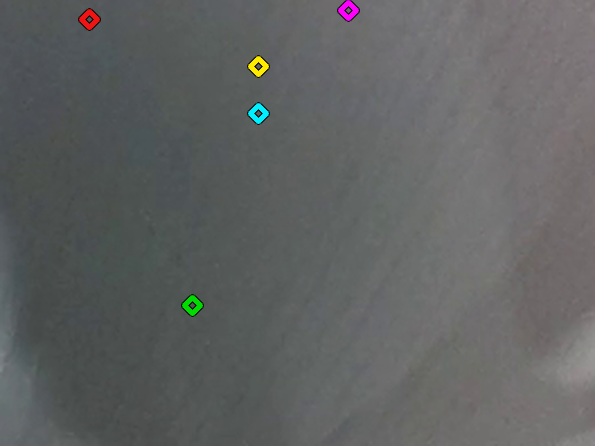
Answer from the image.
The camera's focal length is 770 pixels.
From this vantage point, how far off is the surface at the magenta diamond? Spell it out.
seven centimetres
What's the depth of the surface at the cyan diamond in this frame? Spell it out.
seven centimetres
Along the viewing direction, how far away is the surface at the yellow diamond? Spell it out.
seven centimetres
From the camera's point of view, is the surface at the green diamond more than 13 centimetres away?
no
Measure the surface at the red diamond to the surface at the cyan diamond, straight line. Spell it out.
two centimetres
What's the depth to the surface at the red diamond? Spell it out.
six centimetres
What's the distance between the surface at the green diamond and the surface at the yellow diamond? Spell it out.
three centimetres
